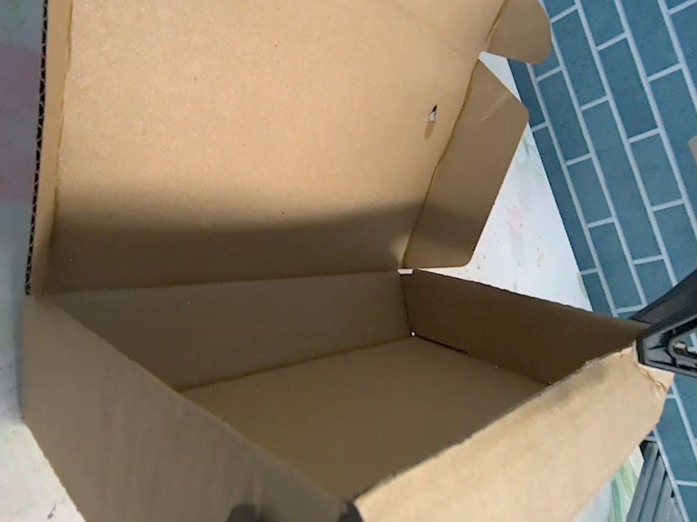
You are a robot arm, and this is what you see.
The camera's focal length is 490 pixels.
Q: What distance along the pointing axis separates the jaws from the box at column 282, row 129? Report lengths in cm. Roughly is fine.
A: Approximately 16 cm.
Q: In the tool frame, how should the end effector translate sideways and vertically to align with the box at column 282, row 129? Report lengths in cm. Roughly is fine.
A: Left by 1 cm, up by 3 cm.
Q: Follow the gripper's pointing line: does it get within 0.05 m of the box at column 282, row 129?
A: yes
